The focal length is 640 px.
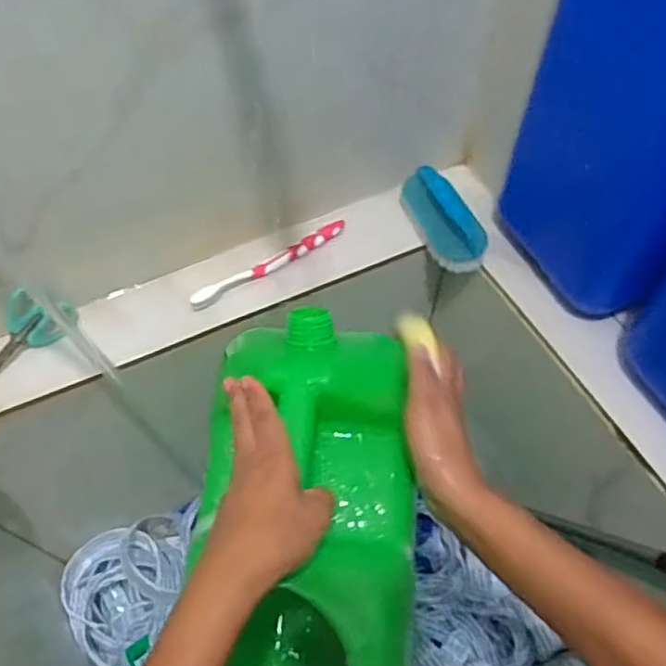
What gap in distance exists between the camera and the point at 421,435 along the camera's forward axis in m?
0.448

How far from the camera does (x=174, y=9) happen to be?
0.463 metres

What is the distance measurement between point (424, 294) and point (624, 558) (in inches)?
13.55

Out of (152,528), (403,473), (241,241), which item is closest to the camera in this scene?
(403,473)

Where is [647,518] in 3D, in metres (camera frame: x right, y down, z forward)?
(0.266, 0.161, 0.561)

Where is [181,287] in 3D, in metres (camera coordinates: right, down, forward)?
(-0.156, -0.044, 0.641)

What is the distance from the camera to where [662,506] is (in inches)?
21.31

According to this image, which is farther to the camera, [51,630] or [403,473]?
[51,630]

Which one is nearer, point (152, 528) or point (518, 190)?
point (518, 190)

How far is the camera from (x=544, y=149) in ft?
1.895

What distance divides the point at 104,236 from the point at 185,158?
0.341ft

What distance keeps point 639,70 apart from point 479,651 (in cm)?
64.2

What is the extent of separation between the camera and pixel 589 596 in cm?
38.6

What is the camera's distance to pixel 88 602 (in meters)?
0.762

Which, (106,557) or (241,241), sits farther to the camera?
(106,557)

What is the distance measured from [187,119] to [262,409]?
10.20 inches

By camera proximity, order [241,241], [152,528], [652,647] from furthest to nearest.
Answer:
[152,528]
[241,241]
[652,647]

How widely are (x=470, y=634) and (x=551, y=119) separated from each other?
23.30 inches

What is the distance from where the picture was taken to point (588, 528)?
0.611m

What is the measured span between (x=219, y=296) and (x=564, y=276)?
1.067ft

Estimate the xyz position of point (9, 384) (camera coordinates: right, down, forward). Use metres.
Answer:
(-0.308, 0.050, 0.583)

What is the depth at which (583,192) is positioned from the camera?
557 millimetres

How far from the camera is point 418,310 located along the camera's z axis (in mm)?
776
